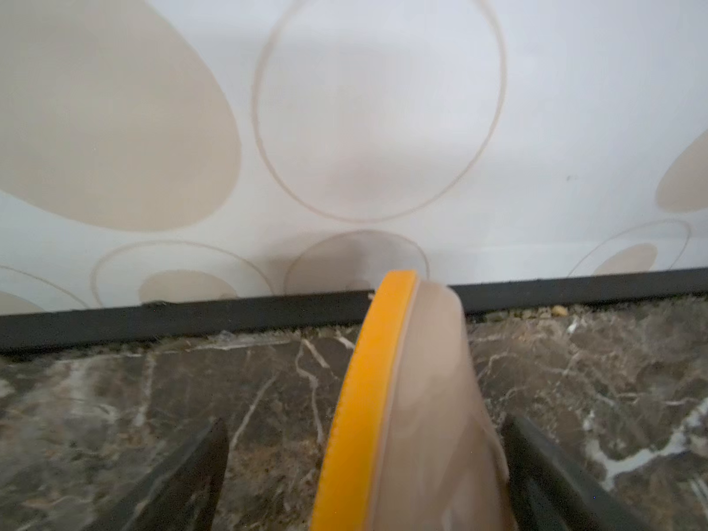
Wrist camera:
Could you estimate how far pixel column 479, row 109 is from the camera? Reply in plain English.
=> 124 millimeters or so.
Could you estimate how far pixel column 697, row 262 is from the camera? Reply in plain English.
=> 250 millimeters or so.
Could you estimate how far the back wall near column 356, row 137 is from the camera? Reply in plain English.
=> 128 millimeters or so.
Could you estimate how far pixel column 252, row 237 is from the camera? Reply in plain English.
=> 168 millimeters or so.
